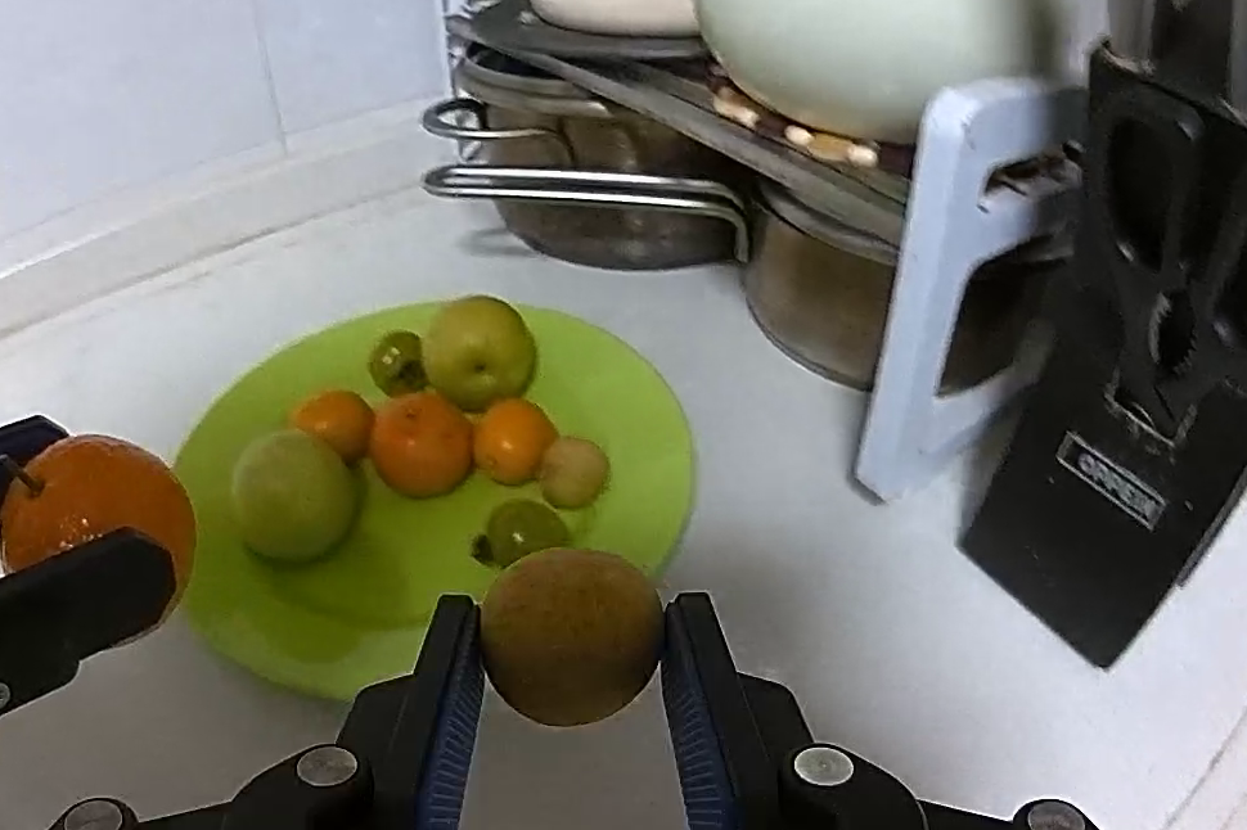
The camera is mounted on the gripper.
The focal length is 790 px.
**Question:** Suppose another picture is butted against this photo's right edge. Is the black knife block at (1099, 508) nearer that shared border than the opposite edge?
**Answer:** yes

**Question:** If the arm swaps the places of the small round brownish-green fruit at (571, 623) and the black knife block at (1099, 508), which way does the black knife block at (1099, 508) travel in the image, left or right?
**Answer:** left

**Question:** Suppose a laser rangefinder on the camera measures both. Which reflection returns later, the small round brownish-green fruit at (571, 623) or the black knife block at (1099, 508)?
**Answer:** the black knife block

